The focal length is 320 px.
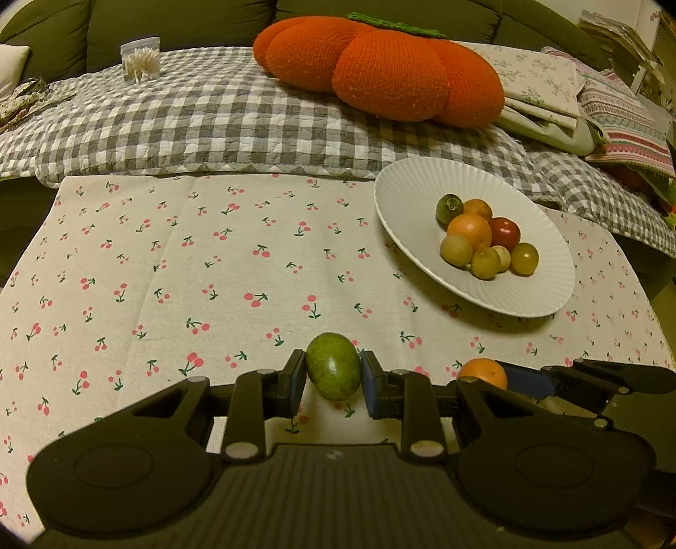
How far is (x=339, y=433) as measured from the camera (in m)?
0.171

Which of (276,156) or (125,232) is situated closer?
(125,232)

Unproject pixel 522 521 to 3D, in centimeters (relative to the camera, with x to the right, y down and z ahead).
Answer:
(3.2, 4.0, 3.4)

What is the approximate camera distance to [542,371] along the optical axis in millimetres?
167

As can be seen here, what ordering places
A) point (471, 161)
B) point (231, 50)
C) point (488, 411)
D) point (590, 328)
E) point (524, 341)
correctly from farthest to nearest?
point (231, 50) → point (471, 161) → point (590, 328) → point (524, 341) → point (488, 411)

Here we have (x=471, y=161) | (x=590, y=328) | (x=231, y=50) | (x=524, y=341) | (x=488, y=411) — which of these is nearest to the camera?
(x=488, y=411)

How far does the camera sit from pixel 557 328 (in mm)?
243

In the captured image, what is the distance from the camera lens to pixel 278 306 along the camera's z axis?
22.2cm

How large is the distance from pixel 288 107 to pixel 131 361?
0.300 meters

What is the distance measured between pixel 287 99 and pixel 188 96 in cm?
12.1

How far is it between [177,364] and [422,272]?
202mm

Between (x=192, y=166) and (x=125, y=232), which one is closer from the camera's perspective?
(x=125, y=232)

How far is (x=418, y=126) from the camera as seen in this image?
35.1cm

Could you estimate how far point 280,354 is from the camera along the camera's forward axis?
19.9 cm

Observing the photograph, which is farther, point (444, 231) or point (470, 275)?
point (444, 231)

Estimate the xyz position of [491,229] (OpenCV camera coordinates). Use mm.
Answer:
(149, -51, 269)

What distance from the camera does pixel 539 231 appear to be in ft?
0.936

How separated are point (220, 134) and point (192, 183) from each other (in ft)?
0.200

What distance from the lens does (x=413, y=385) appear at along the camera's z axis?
94 mm

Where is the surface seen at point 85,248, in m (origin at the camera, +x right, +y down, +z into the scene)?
(-0.233, -0.033, 0.227)

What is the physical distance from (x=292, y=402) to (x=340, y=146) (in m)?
0.285

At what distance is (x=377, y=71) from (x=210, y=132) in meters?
0.187

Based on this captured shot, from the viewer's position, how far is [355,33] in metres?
0.277
